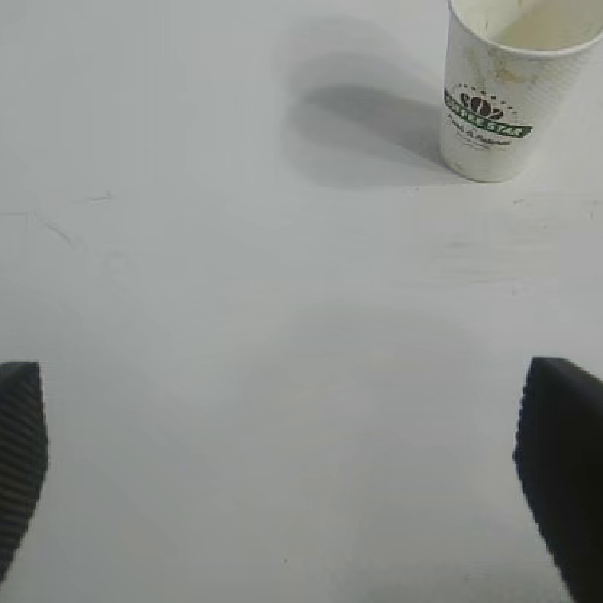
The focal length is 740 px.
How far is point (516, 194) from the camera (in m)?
0.458
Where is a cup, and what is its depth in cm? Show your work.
Position in the image: (529, 12)
Endpoints: (449, 26), (563, 96)
Apparent size = √((563 − 449)² + (96 − 26)²) = 134 px
Actual size ≈ 7.2 cm
Depth = focal length × actual size / apparent size = 740 × 7.2 / 134 = 39.8 cm
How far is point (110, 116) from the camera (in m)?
0.502
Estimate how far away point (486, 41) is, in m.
0.366
